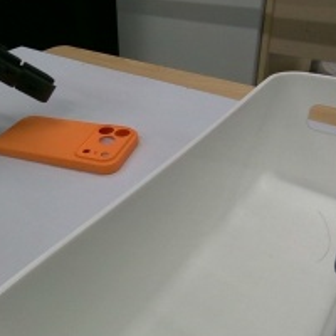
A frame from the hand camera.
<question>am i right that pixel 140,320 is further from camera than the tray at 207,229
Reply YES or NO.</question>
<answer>NO.</answer>
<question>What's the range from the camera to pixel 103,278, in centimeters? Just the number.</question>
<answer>17.1</answer>
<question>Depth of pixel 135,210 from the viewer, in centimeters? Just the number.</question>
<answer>17.6</answer>
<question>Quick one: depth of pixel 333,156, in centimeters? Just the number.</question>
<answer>29.2</answer>
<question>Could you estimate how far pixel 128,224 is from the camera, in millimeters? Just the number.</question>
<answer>175</answer>
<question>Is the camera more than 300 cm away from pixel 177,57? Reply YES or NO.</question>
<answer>NO.</answer>
